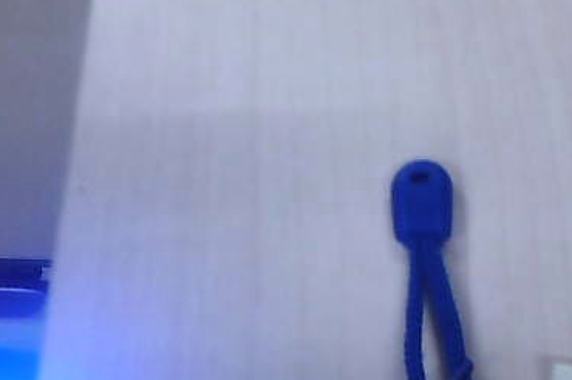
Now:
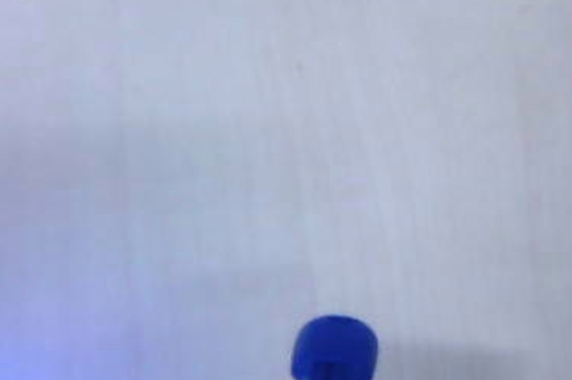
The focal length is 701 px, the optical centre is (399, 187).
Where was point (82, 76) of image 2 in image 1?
out of view
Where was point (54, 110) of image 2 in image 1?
[182, 23]
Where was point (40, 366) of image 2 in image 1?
[150, 305]
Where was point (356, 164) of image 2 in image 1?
[521, 96]
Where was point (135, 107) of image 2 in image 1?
[268, 22]
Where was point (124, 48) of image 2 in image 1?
out of view
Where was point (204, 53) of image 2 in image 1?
out of view
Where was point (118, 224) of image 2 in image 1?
[242, 152]
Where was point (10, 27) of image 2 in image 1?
out of view
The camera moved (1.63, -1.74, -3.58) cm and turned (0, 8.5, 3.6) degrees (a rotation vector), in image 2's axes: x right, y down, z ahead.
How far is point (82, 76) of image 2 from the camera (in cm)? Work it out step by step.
In image 1: out of view, so can't triangulate
Estimated depth ~ 22.7 cm
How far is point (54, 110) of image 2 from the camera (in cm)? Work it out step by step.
In image 1: (182, 23)
Lens distortion: small
Without the rotation = (182, 23) rotated by (0, -8.5, -3.6) degrees = (51, 31)
Shift in y = 31 - 110 = -79 px
Pixels from centre = 31 - 187 = -156 px
Depth = (focal length * move down - pixels from centre * move ahead) / shift = (701 * (-1.74) - (-156) * (-3.58)) / (-79) = (-1219.74 - 558.48) / (-79) = -1778.22 / (-79) = 22.5 cm
